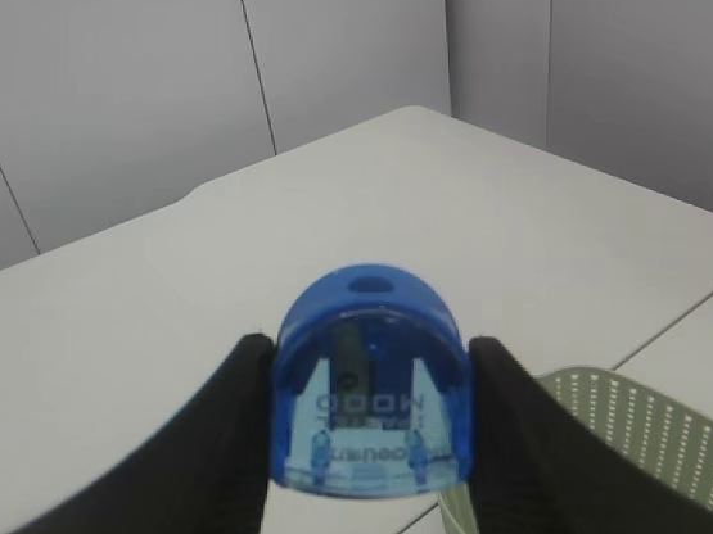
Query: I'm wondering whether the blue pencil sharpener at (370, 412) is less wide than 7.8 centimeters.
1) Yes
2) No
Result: 1
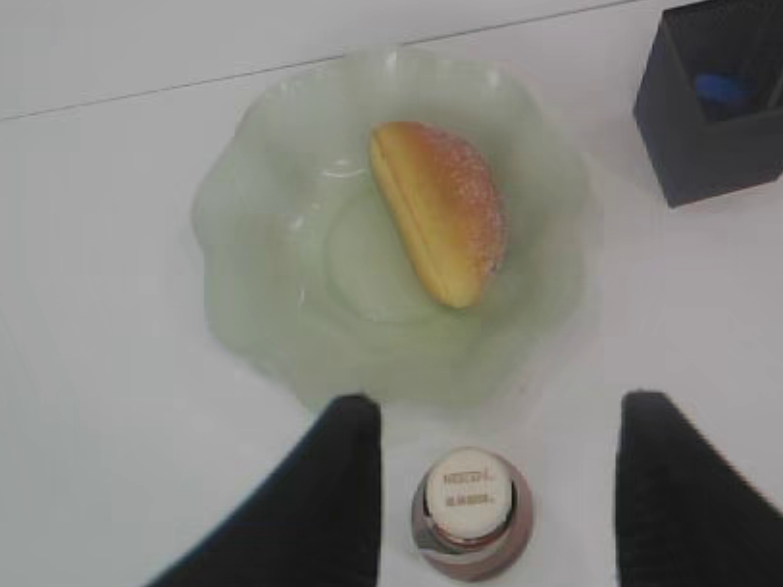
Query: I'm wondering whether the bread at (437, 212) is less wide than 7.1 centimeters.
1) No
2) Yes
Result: 2
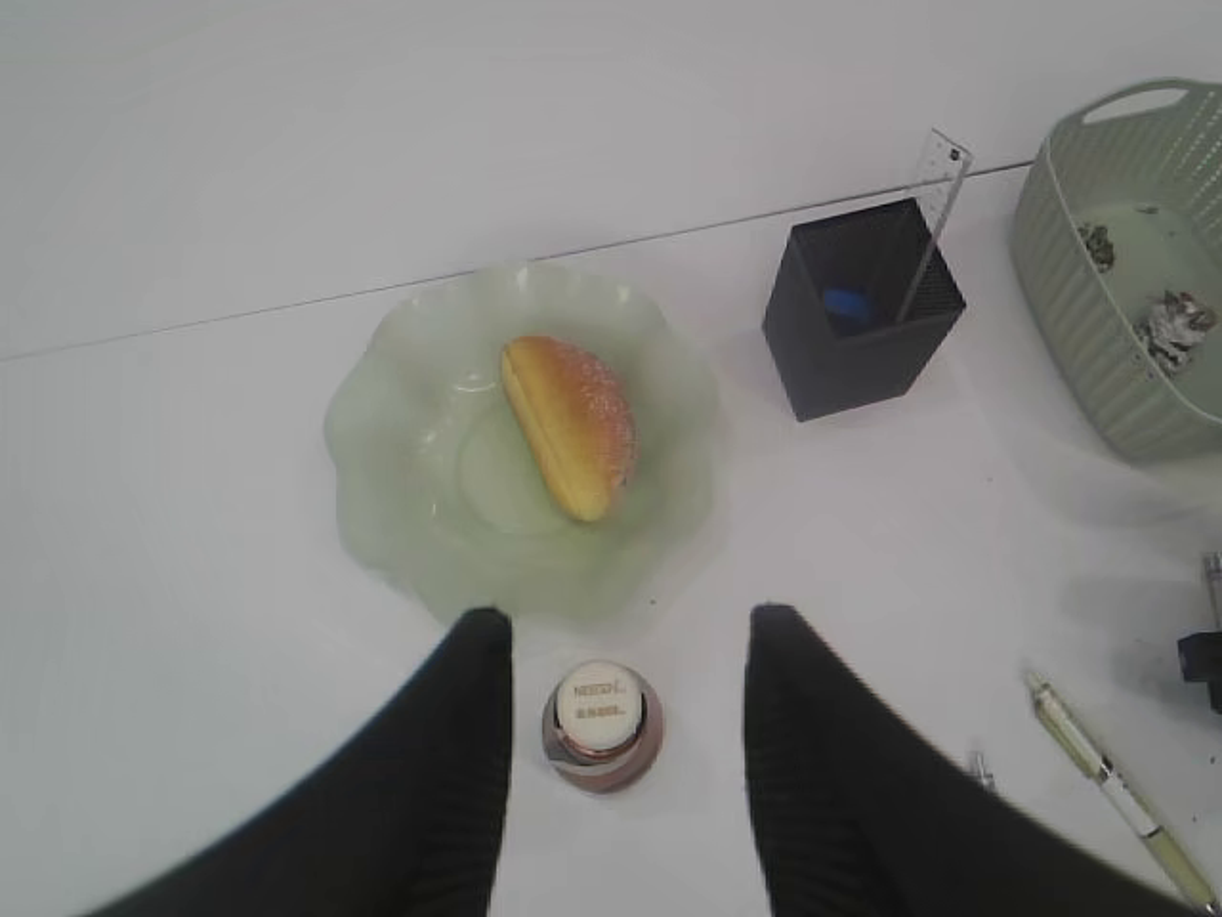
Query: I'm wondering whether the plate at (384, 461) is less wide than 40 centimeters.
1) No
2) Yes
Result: 2
